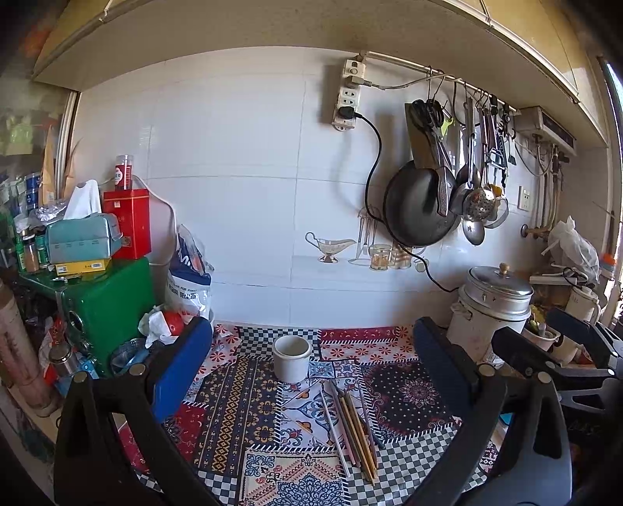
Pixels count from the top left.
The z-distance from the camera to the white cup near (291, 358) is 48.6cm.
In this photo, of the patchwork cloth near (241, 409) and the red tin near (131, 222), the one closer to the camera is the patchwork cloth.
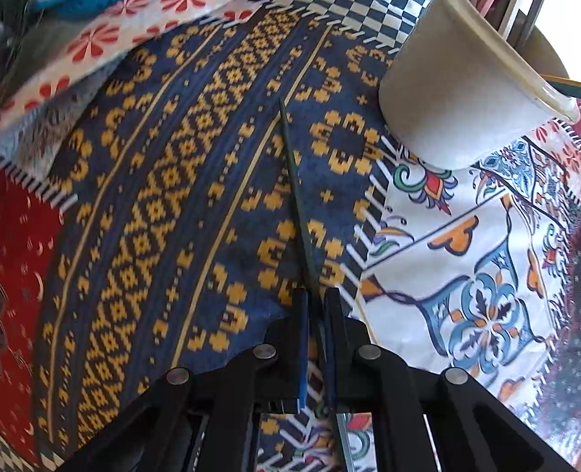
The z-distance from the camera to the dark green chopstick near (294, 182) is 13.7cm.
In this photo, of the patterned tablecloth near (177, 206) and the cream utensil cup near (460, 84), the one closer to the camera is the cream utensil cup.
